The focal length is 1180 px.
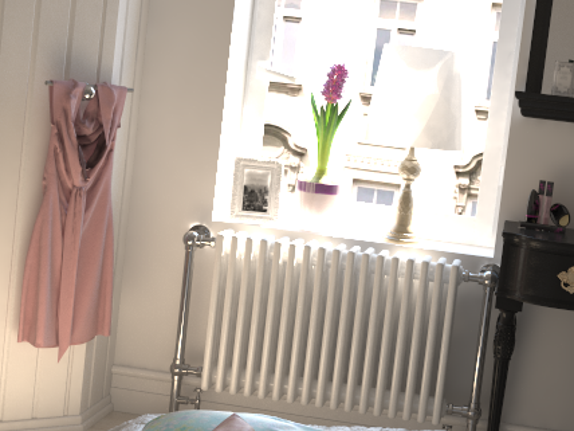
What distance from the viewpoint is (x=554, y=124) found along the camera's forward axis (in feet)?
12.3

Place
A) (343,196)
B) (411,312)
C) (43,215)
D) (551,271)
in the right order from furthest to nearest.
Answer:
(343,196) > (411,312) > (43,215) > (551,271)

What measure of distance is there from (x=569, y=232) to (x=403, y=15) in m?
0.99

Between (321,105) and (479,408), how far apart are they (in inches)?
46.6

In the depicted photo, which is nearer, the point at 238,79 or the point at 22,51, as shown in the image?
the point at 22,51

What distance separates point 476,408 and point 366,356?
392 mm

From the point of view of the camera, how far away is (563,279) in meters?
3.37

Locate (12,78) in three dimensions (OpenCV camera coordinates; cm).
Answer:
(-81, -41, 357)

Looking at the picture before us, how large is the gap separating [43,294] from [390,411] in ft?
3.73

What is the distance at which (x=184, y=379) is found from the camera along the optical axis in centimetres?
407

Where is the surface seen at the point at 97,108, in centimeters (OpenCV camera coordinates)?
(-58, -33, 369)

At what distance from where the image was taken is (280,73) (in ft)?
13.5

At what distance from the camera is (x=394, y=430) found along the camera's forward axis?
2.34m

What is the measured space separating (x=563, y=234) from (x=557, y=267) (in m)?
0.24

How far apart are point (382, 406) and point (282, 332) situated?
1.32 ft

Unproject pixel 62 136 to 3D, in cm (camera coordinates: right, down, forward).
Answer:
(-67, -24, 362)

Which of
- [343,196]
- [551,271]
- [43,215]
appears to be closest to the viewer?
[551,271]

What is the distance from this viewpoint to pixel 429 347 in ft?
12.3

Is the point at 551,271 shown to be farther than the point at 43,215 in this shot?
No

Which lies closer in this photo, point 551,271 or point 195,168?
point 551,271

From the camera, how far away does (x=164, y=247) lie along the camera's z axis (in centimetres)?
406

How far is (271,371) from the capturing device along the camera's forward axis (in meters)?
3.92

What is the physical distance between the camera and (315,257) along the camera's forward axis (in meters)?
3.82
